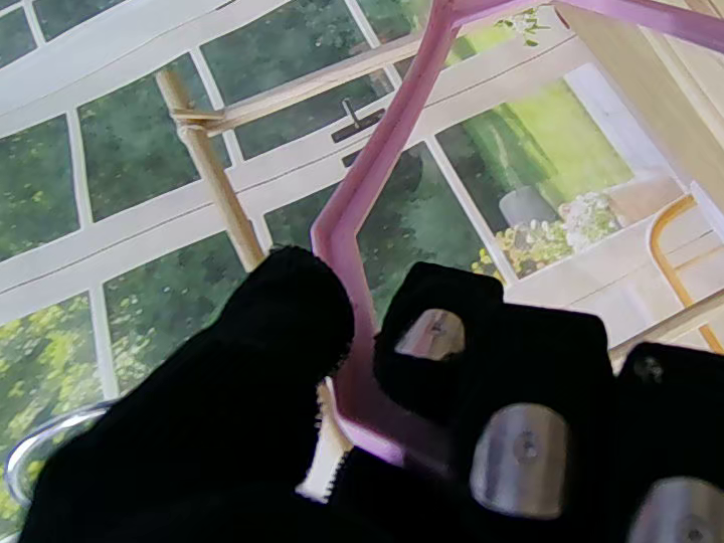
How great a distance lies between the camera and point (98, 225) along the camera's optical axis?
0.751 metres

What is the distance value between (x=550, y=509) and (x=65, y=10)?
104.9cm

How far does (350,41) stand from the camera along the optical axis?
77.1 cm

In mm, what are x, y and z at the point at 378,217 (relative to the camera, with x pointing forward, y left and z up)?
(648, -22, 63)

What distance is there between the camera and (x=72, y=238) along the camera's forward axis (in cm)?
74.9

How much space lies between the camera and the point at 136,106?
81.4 centimetres

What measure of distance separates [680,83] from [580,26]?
21.0cm

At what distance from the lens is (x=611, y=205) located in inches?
22.53

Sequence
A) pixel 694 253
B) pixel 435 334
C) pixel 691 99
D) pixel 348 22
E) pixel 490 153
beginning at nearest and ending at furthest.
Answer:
pixel 435 334
pixel 691 99
pixel 694 253
pixel 490 153
pixel 348 22

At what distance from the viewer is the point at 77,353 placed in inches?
26.70

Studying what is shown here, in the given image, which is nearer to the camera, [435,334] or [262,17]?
[435,334]

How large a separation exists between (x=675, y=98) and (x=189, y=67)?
0.646m

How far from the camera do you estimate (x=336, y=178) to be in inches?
27.40

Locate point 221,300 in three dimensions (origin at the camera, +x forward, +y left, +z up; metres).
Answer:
(0.660, 0.152, -0.032)

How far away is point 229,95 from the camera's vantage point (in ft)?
2.586

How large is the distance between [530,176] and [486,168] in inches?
2.11

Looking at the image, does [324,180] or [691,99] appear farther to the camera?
[324,180]
